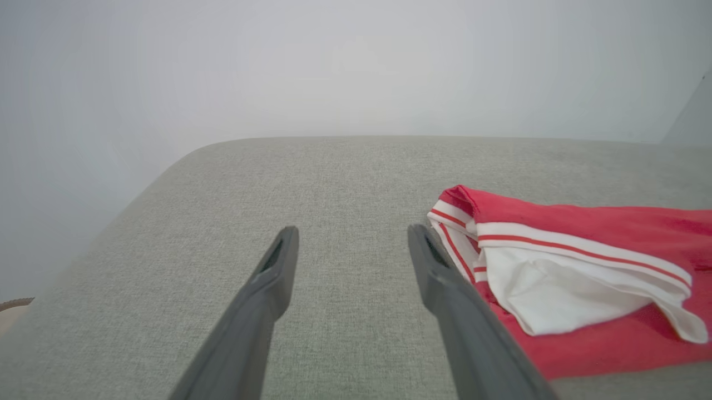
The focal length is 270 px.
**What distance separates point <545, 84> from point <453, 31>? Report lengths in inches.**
9.3 inches.

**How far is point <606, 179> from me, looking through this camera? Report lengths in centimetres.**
31.3 centimetres.

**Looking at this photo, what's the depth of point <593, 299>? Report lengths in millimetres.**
172 millimetres.

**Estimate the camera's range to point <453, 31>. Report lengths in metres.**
0.523 metres.

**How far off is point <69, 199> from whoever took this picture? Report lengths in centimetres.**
68.1 centimetres.

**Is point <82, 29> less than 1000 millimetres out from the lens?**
Yep.

